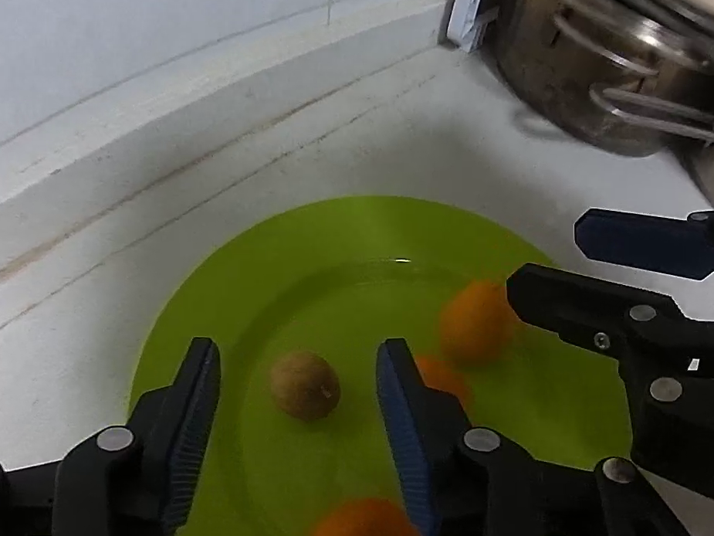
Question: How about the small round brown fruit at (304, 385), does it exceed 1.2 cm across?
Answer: Yes

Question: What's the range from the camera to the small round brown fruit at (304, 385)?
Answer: Looks like 17.0 cm.

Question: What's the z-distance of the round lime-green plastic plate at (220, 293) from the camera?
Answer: That's 20.4 cm.

